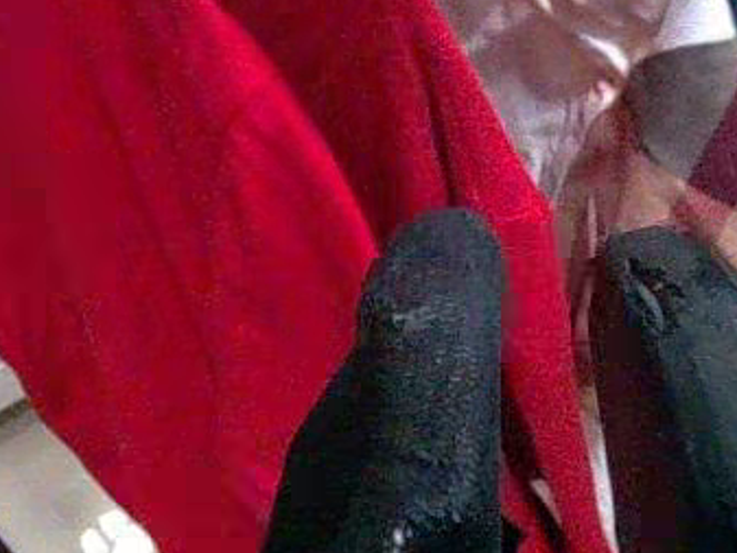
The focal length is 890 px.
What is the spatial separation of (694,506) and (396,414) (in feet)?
0.072

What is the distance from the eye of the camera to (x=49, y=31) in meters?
0.273

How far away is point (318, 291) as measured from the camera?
0.239 m

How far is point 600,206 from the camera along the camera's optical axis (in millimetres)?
262

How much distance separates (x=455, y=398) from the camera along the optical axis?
68mm

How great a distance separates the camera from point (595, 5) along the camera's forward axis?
232 millimetres

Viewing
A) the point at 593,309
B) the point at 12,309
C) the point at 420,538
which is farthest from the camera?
the point at 12,309

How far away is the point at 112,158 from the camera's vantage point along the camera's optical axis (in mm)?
287

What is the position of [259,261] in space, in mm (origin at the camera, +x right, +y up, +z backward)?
(-28, 4, -238)

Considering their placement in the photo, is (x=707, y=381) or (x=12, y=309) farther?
(x=12, y=309)

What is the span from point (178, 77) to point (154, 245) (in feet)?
0.259

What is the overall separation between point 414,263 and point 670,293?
0.074ft

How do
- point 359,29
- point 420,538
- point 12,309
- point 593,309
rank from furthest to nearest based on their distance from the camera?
point 12,309, point 359,29, point 593,309, point 420,538

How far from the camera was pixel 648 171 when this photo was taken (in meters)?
0.248

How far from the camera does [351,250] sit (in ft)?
0.750

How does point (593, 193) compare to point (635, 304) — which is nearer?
point (635, 304)

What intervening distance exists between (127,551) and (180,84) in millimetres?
830

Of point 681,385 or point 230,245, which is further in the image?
point 230,245

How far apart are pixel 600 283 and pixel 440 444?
1.19 inches

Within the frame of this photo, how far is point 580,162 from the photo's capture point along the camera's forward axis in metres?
0.262

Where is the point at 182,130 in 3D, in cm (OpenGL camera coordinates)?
(-4.9, 4.0, -24.3)

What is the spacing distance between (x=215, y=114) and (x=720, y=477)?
18.4 cm

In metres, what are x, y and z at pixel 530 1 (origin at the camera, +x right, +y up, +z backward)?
(0.045, 0.077, -0.241)
